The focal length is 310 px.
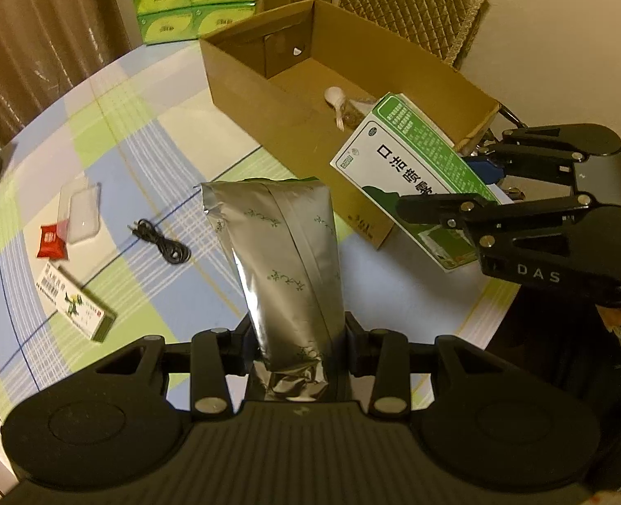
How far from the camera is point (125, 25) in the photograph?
0.875 metres

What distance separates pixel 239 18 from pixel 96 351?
590 mm

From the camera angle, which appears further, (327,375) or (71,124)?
(71,124)

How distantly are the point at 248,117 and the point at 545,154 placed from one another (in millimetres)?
326

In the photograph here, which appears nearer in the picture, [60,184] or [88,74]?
[60,184]

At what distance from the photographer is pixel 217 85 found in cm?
35.0

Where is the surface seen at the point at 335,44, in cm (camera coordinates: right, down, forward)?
(4.2, -32.9, 40.6)

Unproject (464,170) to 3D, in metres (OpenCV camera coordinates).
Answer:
(0.092, -0.048, 0.161)

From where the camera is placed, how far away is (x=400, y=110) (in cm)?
15.5

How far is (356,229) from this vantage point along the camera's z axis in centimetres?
33.7

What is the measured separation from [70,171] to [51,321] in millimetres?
231

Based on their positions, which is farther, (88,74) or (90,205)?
(88,74)

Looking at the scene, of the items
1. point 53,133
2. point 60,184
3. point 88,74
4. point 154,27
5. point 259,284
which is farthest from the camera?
point 88,74

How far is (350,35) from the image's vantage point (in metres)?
0.369

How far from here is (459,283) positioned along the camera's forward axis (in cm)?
33.1

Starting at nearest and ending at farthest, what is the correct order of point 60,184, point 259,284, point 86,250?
1. point 259,284
2. point 86,250
3. point 60,184

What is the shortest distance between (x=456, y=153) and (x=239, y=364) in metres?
0.160

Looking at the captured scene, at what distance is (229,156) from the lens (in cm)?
37.5

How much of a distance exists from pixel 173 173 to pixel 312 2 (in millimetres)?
334

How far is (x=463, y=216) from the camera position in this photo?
133 mm

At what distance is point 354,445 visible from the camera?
50 millimetres

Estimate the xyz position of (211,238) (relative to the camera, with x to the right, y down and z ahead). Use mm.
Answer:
(-111, -16, 332)

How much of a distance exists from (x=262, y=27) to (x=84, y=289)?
1.374 ft
